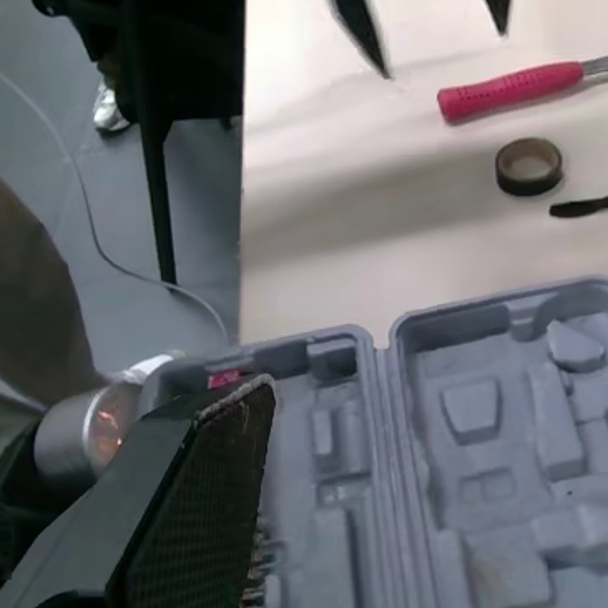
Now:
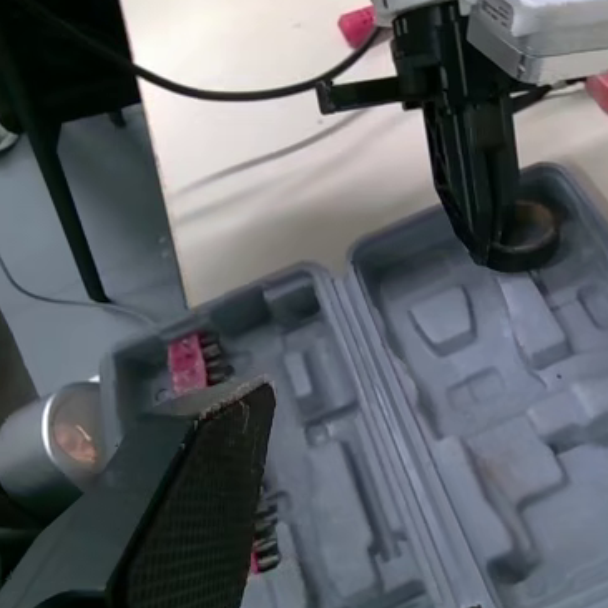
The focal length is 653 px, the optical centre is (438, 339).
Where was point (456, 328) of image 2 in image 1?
[481, 420]
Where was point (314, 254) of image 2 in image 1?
[363, 320]
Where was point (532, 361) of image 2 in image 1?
[547, 471]
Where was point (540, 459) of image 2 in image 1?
[533, 573]
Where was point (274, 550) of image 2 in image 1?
[260, 602]
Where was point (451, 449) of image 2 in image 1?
[448, 542]
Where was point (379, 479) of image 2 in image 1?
[374, 556]
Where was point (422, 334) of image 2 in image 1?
[448, 419]
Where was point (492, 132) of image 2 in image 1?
moved
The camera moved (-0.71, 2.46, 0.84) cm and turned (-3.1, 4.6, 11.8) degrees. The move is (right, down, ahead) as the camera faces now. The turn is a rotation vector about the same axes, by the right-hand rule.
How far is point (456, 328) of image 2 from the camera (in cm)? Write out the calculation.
Same point in image 1: (481, 420)
Lens distortion: small
With the camera's turn undone = (481, 420) rotated by (3.1, -4.6, -11.8) degrees = (441, 379)
Disparity in y = 379 - 328 = 51 px
Pixels from centre = 379 - 339 = 40 px
Depth = (focal length · move down - pixels from centre · move ahead) / disparity = (653 · 2.46 - 40 · 0.84) / 51 = (1606.38 - 33.6) / 51 = 1572.78 / 51 = 30.8 cm
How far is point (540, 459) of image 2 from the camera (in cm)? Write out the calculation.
Same point in image 1: (533, 573)
Lens distortion: small
With the camera's turn undone = (533, 573) rotated by (3.1, -4.6, -11.8) degrees = (520, 514)
Disparity in y = 514 - 459 = 55 px
Pixels from centre = 514 - 339 = 175 px
Depth = (focal length · move down - pixels from centre · move ahead) / disparity = (653 · 2.46 - 175 · 0.84) / 55 = (1606.38 - 147) / 55 = 1459.38 / 55 = 26.5 cm
